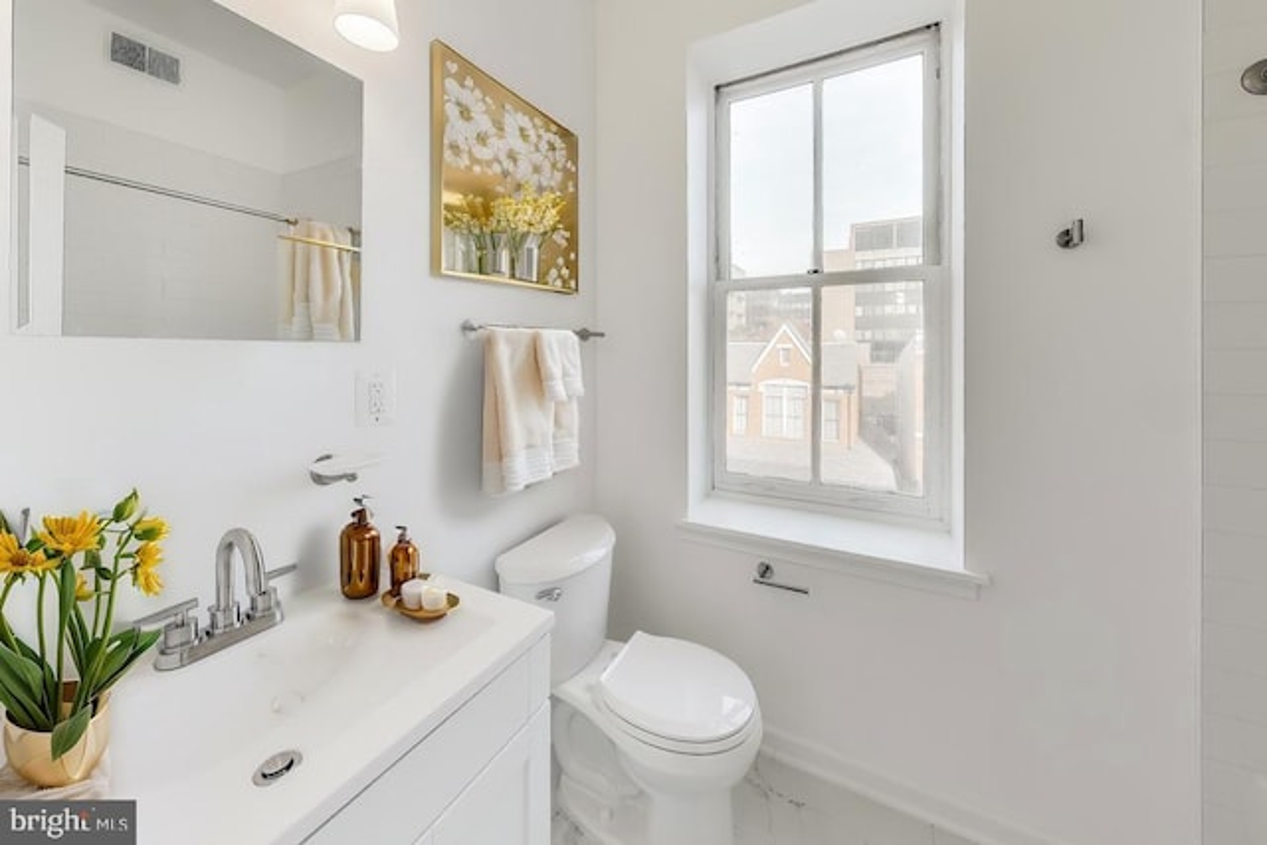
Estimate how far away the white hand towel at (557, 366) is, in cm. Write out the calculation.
Endpoints: (556, 329), (563, 402)
Actual size ≈ 20.1 cm
Apparent size = √((563 − 556)² + (402 − 329)²) = 73 px
Focal length ≈ 510 px
Distance = focal length × actual size / apparent size = 510 × 20.1 / 73 = 140.4 cm
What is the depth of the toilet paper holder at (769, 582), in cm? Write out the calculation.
Endpoints: (753, 576), (809, 592)
Actual size ≈ 17.7 cm
Apparent size = √((809 − 753)² + (592 − 576)²) = 58 px
Distance = focal length × actual size / apparent size = 510 × 17.7 / 58 = 155.6 cm
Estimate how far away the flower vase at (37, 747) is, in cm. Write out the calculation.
Endpoints: (2, 739), (108, 739)
Actual size ≈ 10.9 cm
Apparent size = 108 − 2 = 106 px
Distance = focal length × actual size / apparent size = 510 × 10.9 / 106 = 52.4 cm
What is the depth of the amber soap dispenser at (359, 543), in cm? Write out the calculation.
Endpoints: (358, 497), (361, 600)
Actual size ≈ 19.1 cm
Apparent size = √((361 − 358)² + (600 − 497)²) = 103 px
Distance = focal length × actual size / apparent size = 510 × 19.1 / 103 = 94.6 cm
